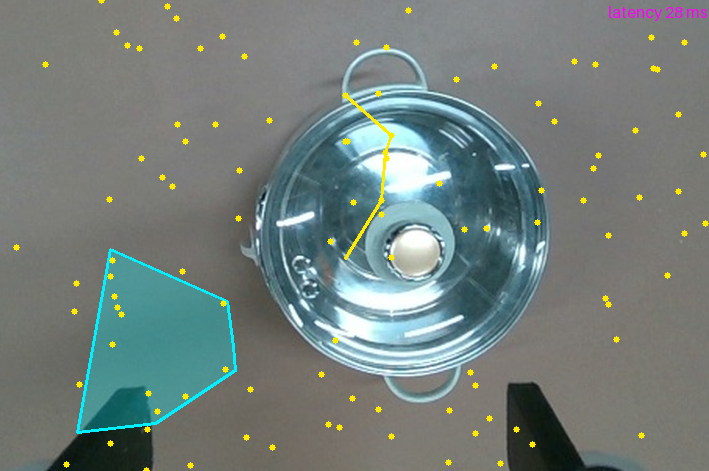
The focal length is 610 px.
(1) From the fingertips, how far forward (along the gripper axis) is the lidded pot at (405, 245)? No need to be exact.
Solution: The gripper's remaining advance to be level with the lidded pot at (405, 245) is 11 inches.
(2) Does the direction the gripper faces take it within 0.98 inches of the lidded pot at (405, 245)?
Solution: no
